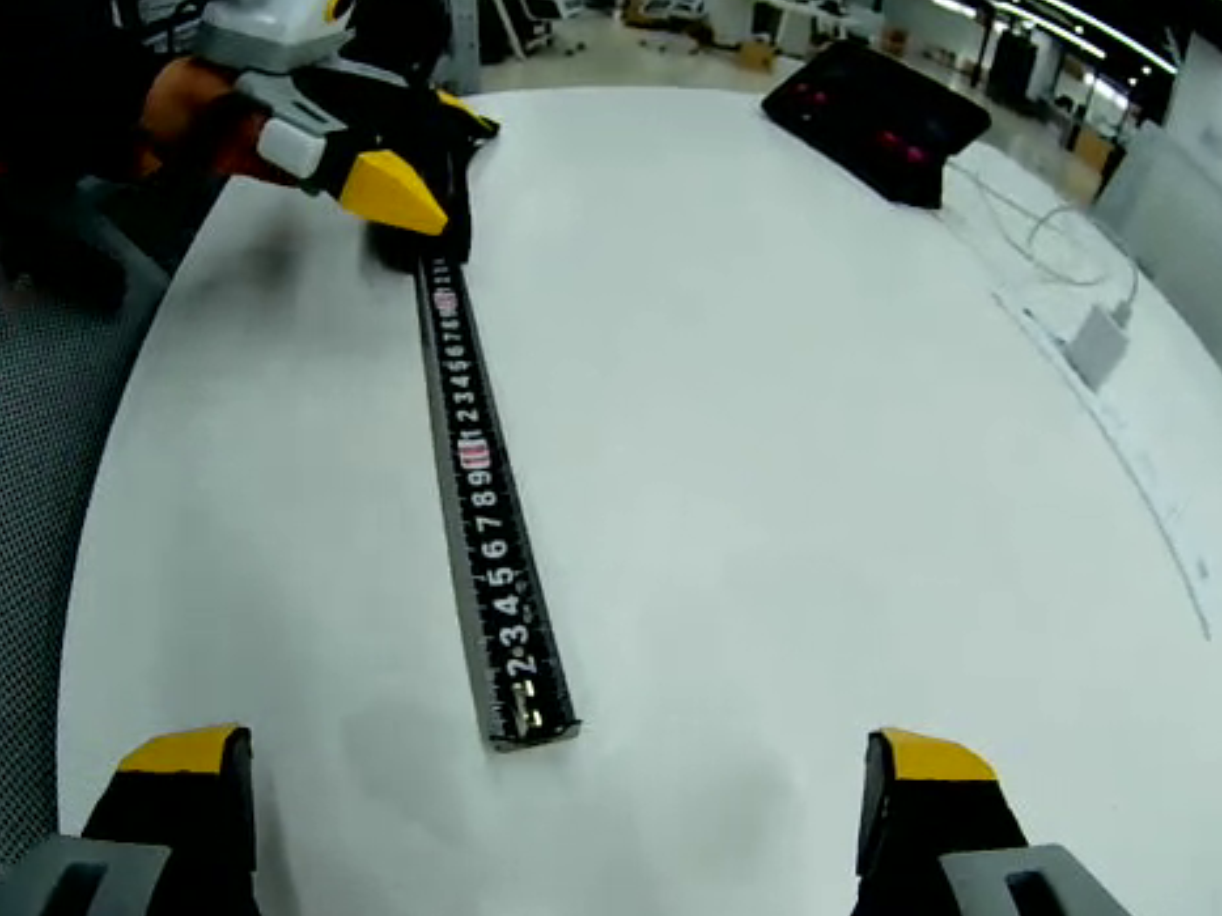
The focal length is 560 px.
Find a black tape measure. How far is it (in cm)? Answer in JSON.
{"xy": [527, 705], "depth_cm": 14.2}
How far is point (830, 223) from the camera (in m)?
0.325
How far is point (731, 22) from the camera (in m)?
3.129
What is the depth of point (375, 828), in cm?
13.1
